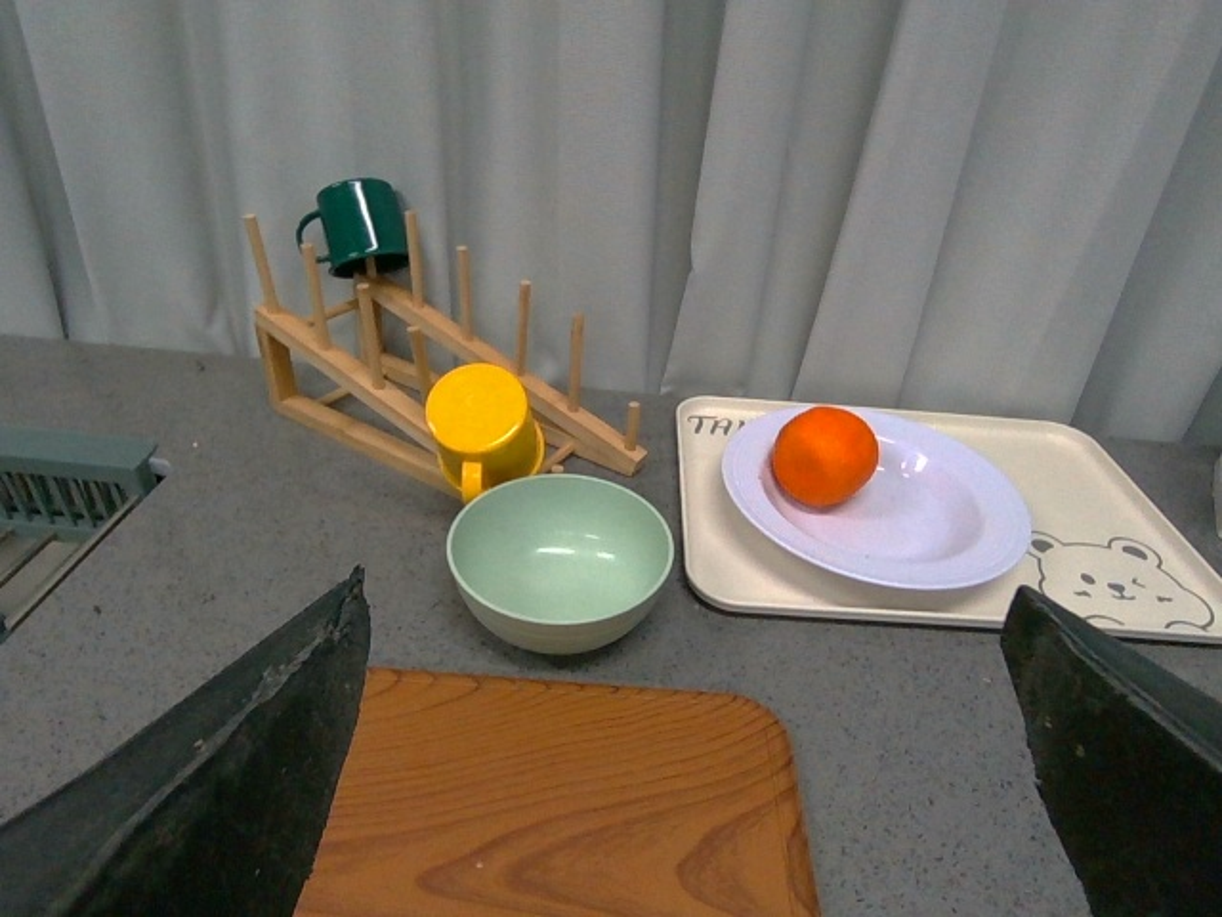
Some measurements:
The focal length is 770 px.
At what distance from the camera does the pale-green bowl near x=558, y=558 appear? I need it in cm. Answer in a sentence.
The estimated depth of the pale-green bowl near x=558, y=558 from the camera is 52.1 centimetres.
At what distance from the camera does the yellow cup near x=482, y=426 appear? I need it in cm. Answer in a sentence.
The estimated depth of the yellow cup near x=482, y=426 from the camera is 49.6 centimetres.
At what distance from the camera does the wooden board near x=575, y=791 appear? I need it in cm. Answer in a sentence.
The estimated depth of the wooden board near x=575, y=791 from the camera is 37.5 centimetres.
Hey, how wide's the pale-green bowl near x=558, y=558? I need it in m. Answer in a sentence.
The pale-green bowl near x=558, y=558 measures 0.134 metres across.
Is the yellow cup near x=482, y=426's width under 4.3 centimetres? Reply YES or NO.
NO
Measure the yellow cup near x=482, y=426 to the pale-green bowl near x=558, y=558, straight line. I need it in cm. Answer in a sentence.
A string stretched from the yellow cup near x=482, y=426 to the pale-green bowl near x=558, y=558 would measure 10.4 centimetres.
